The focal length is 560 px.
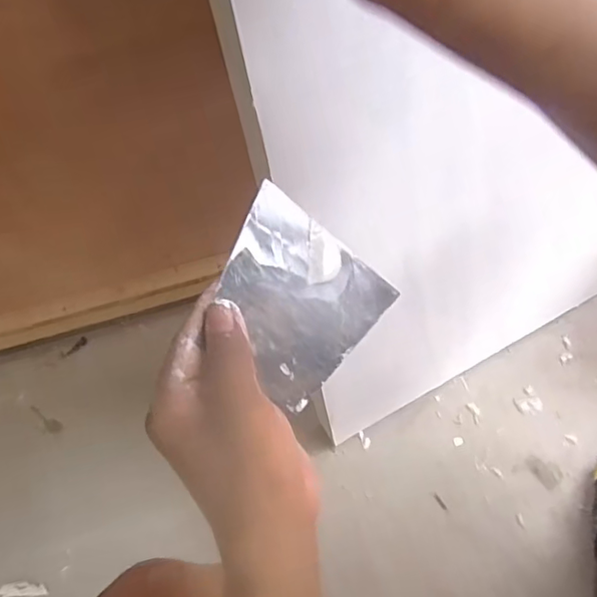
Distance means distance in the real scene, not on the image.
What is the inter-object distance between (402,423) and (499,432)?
5.79 inches

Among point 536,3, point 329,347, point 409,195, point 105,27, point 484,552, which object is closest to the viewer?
point 536,3

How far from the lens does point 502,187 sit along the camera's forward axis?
24.56 inches

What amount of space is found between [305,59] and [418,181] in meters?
0.185

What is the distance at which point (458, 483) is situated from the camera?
0.808 metres

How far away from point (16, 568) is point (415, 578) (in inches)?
21.65

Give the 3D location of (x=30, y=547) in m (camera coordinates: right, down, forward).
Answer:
(-0.379, 0.352, 0.792)

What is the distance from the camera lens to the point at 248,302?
12.32 inches

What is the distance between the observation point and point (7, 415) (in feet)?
2.921

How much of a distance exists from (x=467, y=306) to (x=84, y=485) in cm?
61.9

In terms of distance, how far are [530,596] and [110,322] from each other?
29.54 inches

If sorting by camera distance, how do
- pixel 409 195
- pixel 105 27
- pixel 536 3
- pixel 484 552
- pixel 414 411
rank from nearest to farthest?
1. pixel 536 3
2. pixel 409 195
3. pixel 105 27
4. pixel 484 552
5. pixel 414 411

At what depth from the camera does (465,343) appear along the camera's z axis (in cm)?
84.0

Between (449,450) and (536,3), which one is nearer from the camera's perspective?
(536,3)

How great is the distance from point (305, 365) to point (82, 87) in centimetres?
46.9

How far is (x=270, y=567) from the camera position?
252 millimetres

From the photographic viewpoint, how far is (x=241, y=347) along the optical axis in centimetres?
28.5

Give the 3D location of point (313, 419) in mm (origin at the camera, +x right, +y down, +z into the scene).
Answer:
(22, 181, 840)

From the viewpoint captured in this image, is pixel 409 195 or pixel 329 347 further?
pixel 409 195

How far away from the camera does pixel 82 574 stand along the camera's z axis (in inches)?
30.66

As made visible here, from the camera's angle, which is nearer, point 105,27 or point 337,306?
point 337,306

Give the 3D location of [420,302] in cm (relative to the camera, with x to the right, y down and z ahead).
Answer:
(15.1, 0.4, 69.6)

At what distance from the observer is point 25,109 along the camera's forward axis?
60.6 cm
